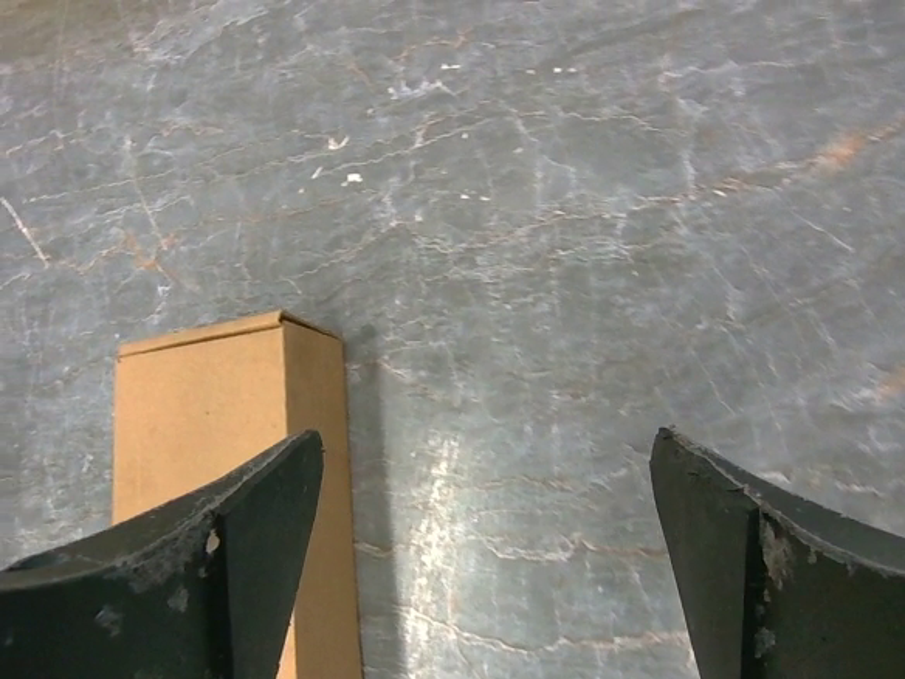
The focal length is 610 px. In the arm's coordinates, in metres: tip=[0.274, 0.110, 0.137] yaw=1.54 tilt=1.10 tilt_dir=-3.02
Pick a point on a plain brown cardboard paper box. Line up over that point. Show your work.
Plain brown cardboard paper box: pixel (208, 396)
Going straight down, the gripper lands at: (565, 466)
Error right in the picture ≈ -0.147 m
Error up in the picture ≈ 0.031 m
Picture right, in the arm's axes = (cos(yaw), sin(yaw)) = (cos(1.54), sin(1.54)) = (0.031, 1.000)
Picture up, in the arm's axes = (-sin(yaw), cos(yaw)) = (-1.000, 0.031)
Move = error right × picture right + error up × picture up = -0.147 × (0.031, 1.000) + 0.031 × (-1.000, 0.031) = (-0.036, -0.146) m
Target = tip + move = (0.274, 0.110) + (-0.036, -0.146) = (0.238, -0.036) m
Distance to move = √((-0.036)² + (-0.146)²) = 0.150 m
Lined up before the move (within 0.02 m)? 0.150 ≥ 0.02, so no
